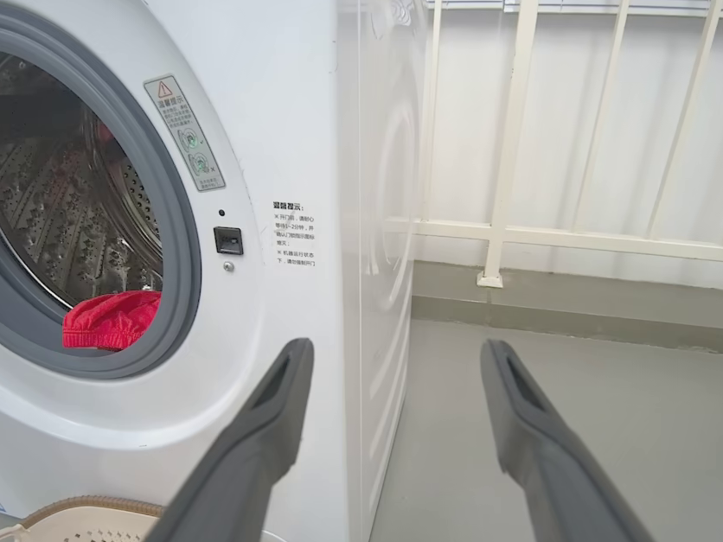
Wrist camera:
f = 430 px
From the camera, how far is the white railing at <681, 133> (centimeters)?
about 107.4cm
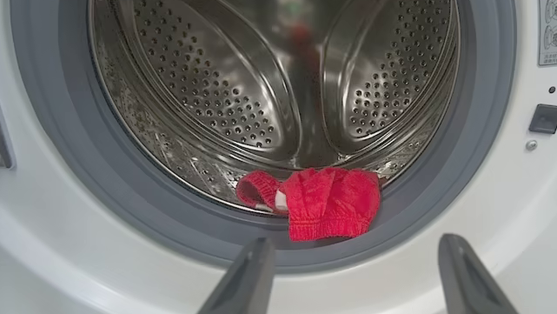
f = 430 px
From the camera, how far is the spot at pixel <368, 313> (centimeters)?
about 39.9cm
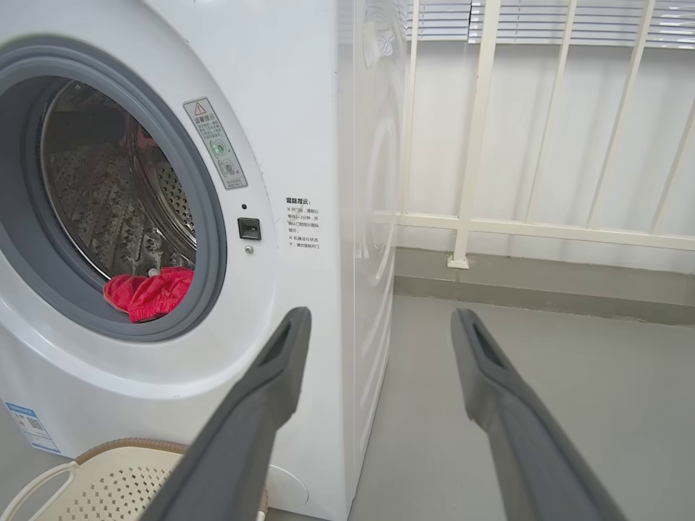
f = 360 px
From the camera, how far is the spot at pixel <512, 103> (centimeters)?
about 117.7cm
